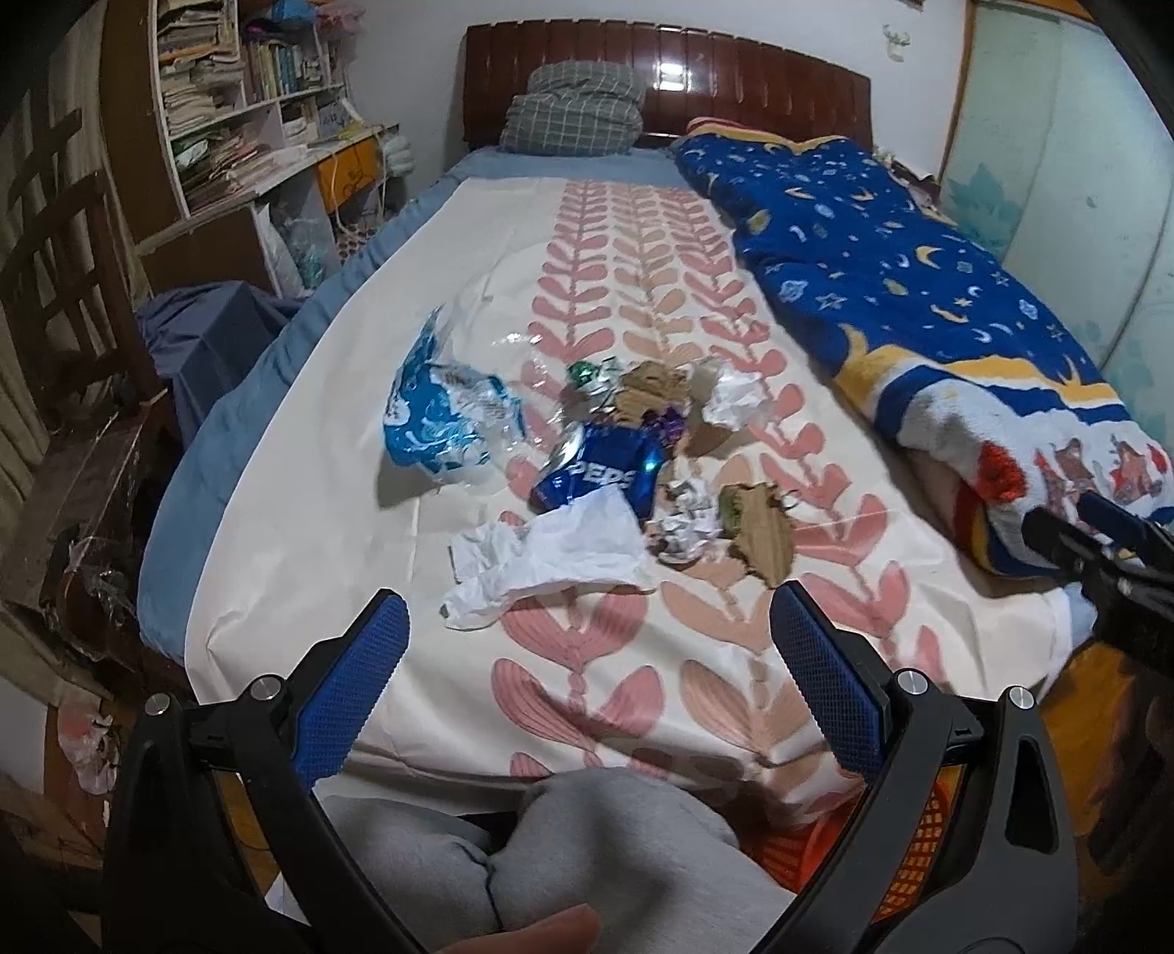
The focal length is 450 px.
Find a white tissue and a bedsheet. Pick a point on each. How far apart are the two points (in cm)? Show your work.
White tissue: at (588, 541), depth ≈ 32.0 cm
Bedsheet: at (674, 684), depth ≈ 25.3 cm
Offset across the image ≈ 9.6 cm
Depth offset = 32.0 − 25.3 = 6.7 cm
Distance = √(offset across the image² + depth offset²) = √(9.6² + 6.7²) = 11.7 cm
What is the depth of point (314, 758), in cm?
6.1
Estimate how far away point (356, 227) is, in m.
1.340
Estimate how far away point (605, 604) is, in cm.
29.0
